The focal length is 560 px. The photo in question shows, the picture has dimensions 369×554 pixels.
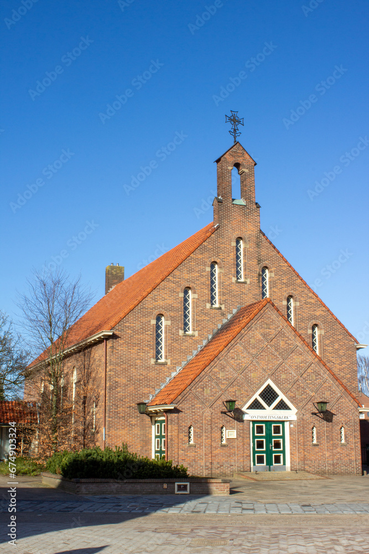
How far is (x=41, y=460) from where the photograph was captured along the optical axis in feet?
84.0

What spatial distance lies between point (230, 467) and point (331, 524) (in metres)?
11.1

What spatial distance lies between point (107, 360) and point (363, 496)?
1225 cm

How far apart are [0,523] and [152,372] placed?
13.8 m

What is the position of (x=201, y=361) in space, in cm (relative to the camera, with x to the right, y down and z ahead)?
(74, 378, 2509)

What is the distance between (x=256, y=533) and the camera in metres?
11.7

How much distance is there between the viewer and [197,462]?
2297 centimetres

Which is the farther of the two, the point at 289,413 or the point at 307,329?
the point at 307,329

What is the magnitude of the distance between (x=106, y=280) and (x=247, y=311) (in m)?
19.5

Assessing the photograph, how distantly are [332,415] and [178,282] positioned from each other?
31.2ft

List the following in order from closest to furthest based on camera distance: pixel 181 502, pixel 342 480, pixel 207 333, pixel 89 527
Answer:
pixel 89 527
pixel 181 502
pixel 342 480
pixel 207 333

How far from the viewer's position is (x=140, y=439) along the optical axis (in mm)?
25016

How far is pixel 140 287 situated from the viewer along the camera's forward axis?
102 feet

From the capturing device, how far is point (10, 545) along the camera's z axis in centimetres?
1036

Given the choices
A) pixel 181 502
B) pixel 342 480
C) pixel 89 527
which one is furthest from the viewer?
pixel 342 480

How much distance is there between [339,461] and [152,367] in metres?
9.46

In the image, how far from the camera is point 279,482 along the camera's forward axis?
22.0m

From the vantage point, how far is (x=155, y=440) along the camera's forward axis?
24.8m

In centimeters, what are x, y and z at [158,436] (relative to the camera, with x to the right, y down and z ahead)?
(-114, 698, 2447)

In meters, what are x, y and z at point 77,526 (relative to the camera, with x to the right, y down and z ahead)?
(-2.39, 5.54, 12.48)

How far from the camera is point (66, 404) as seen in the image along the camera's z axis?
2852 cm

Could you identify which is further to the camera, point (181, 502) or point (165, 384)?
point (165, 384)
